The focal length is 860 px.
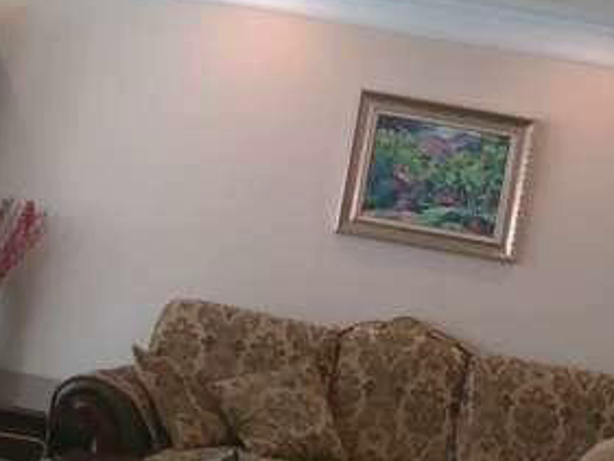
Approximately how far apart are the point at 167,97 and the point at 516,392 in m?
1.987

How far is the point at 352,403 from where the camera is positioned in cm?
337.4

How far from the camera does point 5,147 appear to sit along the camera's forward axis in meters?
3.962

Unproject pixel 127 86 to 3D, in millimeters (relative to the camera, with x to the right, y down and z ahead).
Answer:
(-782, -634, 3938)

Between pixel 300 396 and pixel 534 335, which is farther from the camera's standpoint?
pixel 534 335

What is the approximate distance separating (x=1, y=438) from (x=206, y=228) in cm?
125.9

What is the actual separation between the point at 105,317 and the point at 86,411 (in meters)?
0.986

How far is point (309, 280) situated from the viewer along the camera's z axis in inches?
148.12

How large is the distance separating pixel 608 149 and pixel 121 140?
2151 millimetres

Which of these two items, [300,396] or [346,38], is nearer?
[300,396]

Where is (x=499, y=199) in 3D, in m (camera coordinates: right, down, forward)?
(0.844, -0.133, 3.702)

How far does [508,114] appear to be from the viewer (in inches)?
146.31

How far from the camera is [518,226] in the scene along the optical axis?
368.1 centimetres

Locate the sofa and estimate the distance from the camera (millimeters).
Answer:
(370,411), 3353 millimeters

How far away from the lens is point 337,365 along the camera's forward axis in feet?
11.300

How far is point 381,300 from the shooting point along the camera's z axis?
3720 millimetres

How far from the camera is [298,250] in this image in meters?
3.781

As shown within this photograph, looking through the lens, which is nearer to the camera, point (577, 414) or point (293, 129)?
point (577, 414)
